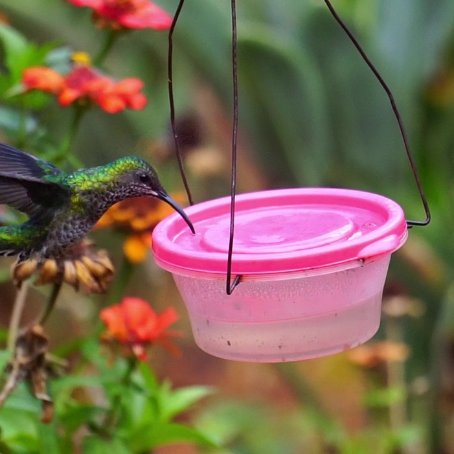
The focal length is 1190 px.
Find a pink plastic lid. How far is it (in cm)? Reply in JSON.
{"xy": [282, 232], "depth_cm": 54.0}
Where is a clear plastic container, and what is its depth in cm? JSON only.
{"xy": [282, 271], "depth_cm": 48.2}
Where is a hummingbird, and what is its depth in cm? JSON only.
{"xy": [35, 194], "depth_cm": 52.5}
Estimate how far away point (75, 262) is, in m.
0.544
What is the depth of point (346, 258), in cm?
48.4
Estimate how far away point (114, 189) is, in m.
0.521
